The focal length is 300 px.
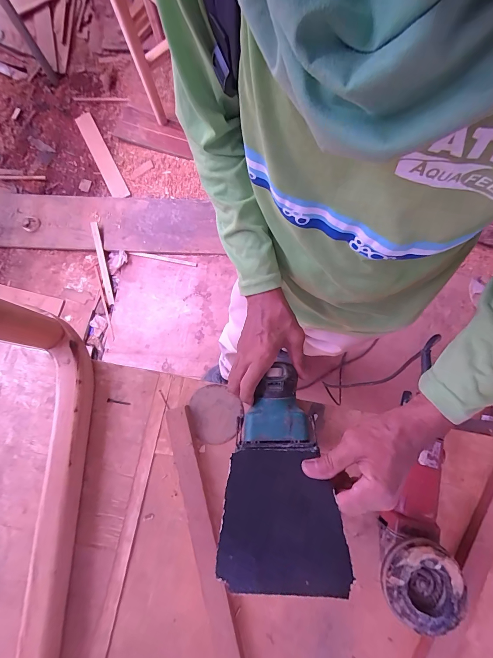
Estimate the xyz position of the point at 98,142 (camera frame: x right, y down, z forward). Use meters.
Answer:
(-0.792, -1.001, 1.569)

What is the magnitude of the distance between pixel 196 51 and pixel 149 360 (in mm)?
1284

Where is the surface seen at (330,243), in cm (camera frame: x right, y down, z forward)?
(9.5, -9.7, 33.5)

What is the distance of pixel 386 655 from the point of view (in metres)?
0.410

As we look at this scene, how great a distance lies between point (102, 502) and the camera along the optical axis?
0.458m

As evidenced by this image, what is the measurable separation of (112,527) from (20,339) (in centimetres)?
30.7

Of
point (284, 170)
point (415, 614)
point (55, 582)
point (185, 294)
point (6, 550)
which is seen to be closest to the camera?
point (284, 170)

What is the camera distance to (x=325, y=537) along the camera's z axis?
274mm

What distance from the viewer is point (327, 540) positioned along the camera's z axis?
0.271m

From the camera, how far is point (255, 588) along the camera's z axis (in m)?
0.240

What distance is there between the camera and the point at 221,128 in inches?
13.01

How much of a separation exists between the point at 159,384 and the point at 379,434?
33.8 centimetres

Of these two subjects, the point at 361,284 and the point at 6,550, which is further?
the point at 6,550

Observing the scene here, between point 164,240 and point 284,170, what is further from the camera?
point 164,240

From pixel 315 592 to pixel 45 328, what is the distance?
46.5 cm

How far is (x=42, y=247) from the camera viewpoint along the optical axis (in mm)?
1520

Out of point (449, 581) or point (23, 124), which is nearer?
point (449, 581)

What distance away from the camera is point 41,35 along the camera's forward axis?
5.068ft

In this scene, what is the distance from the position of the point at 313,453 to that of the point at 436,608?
0.216 m

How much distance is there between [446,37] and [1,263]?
6.368ft

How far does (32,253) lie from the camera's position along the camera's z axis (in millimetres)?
1521

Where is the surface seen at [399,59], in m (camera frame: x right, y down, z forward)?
(0.068, -0.120, 0.131)

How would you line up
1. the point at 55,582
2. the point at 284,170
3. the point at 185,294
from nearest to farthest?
the point at 284,170 < the point at 55,582 < the point at 185,294
